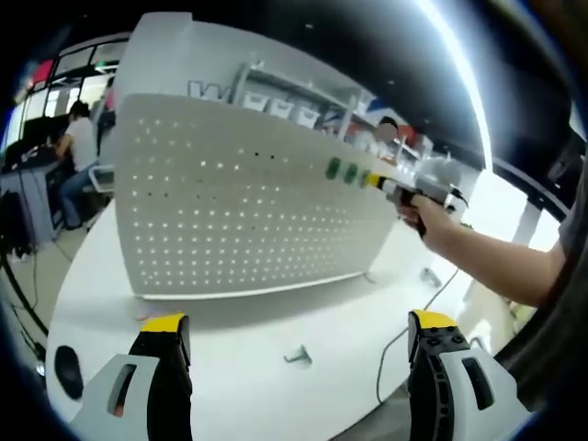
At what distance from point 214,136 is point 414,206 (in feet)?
1.103

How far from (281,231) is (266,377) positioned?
0.277 meters

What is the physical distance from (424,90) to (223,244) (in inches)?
141.23

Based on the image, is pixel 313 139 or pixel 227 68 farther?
pixel 227 68

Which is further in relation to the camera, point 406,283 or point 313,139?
point 406,283

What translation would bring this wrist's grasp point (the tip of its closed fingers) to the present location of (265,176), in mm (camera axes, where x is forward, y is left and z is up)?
(181, 48, 127)

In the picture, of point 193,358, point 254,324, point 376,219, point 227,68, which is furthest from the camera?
point 227,68

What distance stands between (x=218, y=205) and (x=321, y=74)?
3203mm

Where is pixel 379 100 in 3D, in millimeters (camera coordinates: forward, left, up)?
(3015, -1637, 2431)

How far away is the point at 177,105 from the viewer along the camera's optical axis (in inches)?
7.26

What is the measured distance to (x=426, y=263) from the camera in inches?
36.93

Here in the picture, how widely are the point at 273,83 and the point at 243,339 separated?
2606 mm

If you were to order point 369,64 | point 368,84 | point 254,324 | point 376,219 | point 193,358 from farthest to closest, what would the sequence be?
point 368,84 > point 369,64 > point 376,219 > point 254,324 > point 193,358

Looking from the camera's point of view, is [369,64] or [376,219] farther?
[369,64]

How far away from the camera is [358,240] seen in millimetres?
533

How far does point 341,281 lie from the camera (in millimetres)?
586

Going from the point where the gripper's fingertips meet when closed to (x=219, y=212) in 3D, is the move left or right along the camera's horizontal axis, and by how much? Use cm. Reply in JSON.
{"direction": "left", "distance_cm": 12.2}

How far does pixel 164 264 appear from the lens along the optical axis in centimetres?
28.7

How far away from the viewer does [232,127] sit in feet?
0.787

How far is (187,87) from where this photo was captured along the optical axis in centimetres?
176.6

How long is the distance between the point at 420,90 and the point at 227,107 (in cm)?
352.4

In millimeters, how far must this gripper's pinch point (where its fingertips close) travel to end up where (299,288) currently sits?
395

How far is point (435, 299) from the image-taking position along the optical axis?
61.5 cm

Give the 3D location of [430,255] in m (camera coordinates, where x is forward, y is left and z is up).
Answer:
(1.085, -0.905, -0.211)

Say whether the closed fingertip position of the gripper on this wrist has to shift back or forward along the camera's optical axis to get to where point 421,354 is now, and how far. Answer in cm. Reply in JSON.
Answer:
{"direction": "back", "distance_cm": 6.5}

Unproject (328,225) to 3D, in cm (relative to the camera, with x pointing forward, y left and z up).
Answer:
(43.8, -7.2, -0.2)

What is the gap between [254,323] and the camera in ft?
1.179
